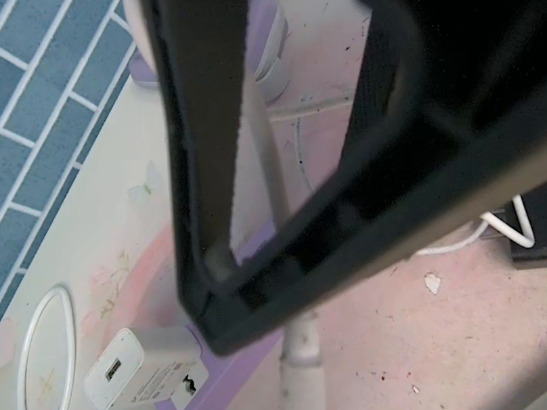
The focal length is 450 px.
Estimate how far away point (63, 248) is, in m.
0.472
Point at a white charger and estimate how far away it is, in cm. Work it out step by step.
Position in the image: (150, 367)
Edge pixels: (90, 370), (205, 367)
Size in pixels = √((205 − 90)² + (370 − 367)²) = 115 px
Actual size ≈ 7.2 cm
Depth = focal length × actual size / size in pixels = 450 × 7.2 / 115 = 28.2 cm
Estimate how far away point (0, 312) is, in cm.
49.5
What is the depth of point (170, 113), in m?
0.074
